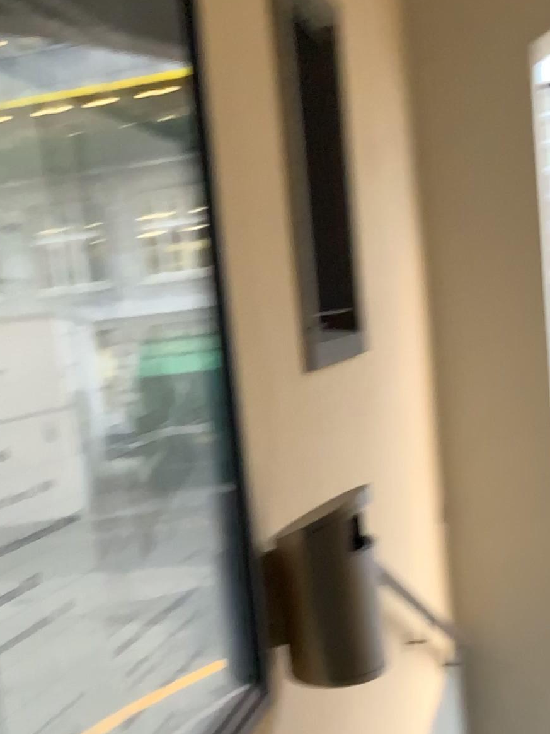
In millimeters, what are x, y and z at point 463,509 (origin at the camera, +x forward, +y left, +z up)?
(4104, -761, -574)

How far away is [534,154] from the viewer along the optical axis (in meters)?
3.94

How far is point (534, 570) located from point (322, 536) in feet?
8.58

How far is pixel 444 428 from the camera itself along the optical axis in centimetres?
411

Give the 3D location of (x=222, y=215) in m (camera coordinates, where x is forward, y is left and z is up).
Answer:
(1.83, 0.09, 0.27)

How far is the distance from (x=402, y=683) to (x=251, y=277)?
1.37 m

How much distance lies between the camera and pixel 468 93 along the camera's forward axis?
13.2 feet

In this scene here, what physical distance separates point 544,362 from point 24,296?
128 inches

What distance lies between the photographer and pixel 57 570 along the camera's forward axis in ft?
3.29

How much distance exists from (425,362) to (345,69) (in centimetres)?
151

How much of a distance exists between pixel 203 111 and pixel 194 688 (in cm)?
92

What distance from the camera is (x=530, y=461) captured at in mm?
4030

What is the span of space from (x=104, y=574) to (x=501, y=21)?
338 cm

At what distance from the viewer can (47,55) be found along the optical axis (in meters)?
1.12

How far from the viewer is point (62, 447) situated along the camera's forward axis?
3.39 ft

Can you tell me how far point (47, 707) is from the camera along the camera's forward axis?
0.96 meters

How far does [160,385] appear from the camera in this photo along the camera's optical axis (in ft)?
4.36

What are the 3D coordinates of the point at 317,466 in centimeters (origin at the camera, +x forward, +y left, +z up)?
(263, -11, -26)
